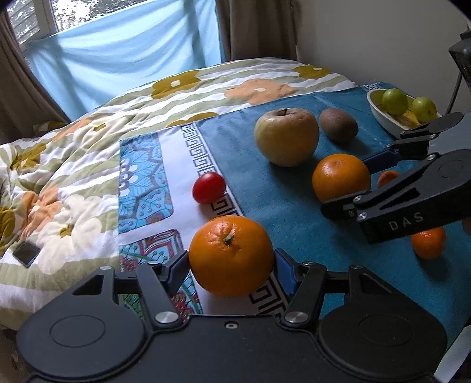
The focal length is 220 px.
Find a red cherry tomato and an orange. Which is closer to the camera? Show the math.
Red cherry tomato: pixel (210, 186), depth ≈ 21.0 cm
Orange: pixel (231, 257), depth ≈ 12.7 cm
Depths: 12.7 < 21.0
Closer to the camera: orange
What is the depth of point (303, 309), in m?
0.065
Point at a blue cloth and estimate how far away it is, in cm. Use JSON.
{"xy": [89, 63], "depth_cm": 96.0}
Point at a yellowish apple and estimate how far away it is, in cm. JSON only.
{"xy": [287, 135], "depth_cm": 20.4}
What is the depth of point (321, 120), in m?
0.267
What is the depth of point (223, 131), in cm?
30.6
